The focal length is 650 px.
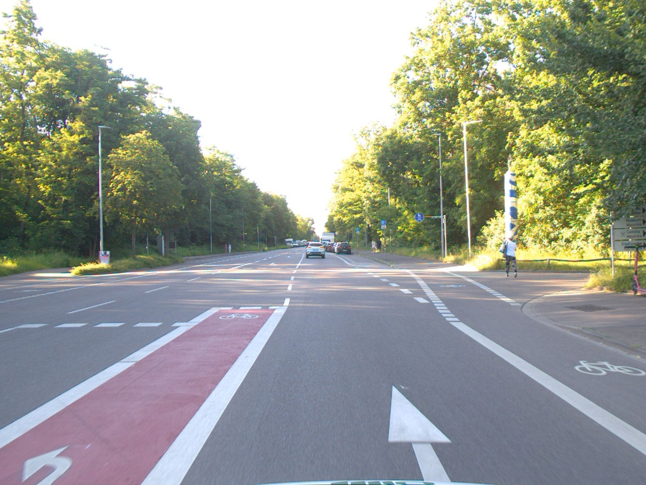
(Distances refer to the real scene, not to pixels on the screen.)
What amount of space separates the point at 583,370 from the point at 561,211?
28325 millimetres

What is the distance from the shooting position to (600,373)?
750 cm

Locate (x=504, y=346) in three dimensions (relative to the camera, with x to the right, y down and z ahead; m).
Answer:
(2.65, 1.45, 9.41)

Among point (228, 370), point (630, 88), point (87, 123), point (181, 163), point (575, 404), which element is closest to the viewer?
point (575, 404)

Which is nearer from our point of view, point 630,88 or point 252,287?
point 630,88

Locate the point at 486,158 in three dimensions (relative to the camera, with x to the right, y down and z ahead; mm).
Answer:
(11093, -5441, 43902)

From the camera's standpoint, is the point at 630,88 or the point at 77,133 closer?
the point at 630,88

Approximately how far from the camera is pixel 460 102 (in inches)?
1886

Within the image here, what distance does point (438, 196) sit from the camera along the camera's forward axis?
49653 millimetres

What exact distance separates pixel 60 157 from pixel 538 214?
3801 centimetres

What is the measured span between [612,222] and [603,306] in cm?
241

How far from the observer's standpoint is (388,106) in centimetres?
5059

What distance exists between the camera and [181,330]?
37.2 feet

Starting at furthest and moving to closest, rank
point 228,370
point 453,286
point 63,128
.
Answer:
1. point 63,128
2. point 453,286
3. point 228,370

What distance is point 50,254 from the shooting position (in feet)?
157

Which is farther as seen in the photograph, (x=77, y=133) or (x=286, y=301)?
(x=77, y=133)

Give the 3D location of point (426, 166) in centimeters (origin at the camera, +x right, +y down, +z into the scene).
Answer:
(775, -543, 4856)

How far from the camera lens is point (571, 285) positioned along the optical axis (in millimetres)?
20240

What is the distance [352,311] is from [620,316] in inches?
210

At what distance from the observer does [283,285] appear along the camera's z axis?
22013mm

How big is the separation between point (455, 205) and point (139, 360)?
137ft

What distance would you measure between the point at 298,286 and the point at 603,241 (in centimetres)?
1839

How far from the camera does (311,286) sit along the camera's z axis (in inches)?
852
